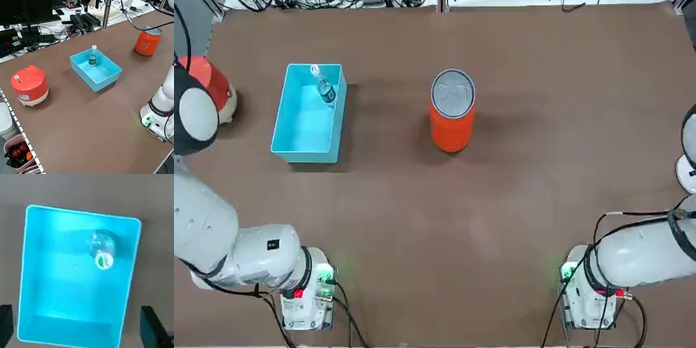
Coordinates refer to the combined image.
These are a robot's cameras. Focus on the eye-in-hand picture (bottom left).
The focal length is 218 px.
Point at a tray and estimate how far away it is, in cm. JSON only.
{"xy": [35, 286], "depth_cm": 57.5}
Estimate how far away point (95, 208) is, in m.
0.547
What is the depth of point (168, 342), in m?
0.096
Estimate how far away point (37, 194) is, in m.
0.541
